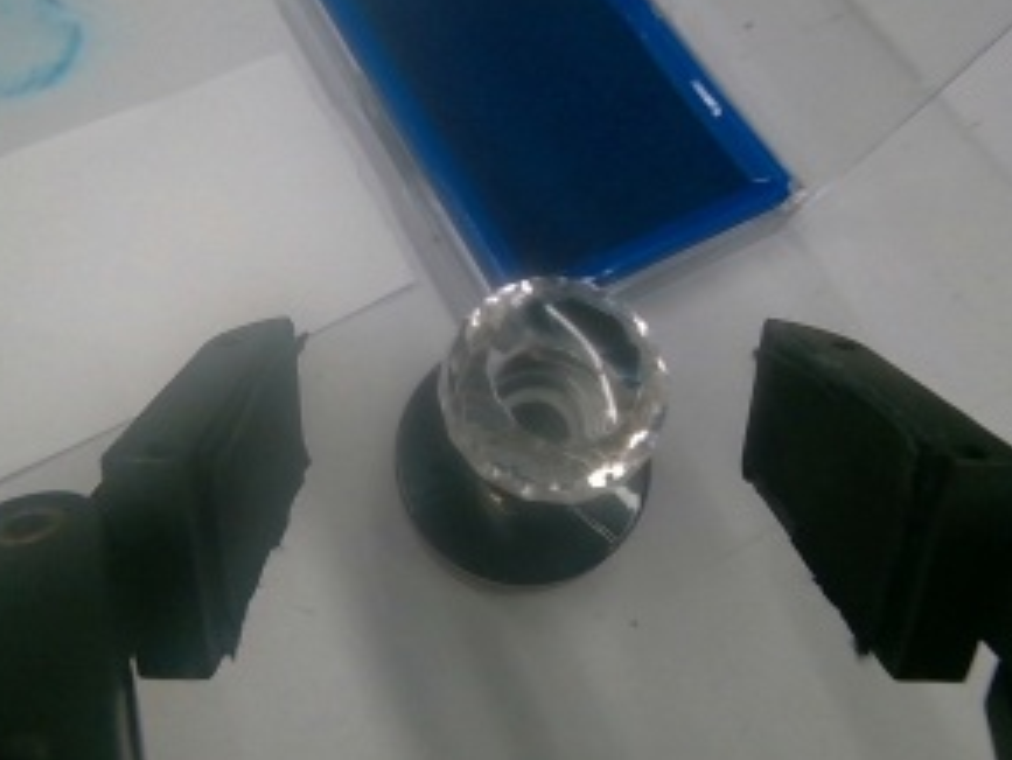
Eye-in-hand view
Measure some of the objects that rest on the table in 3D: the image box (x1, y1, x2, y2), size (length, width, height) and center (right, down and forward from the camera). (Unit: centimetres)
- clear crystal knob stamp: [396, 277, 669, 585], [5.6, 3.7, 7.0], [0.3, 1.5, 14.4] cm

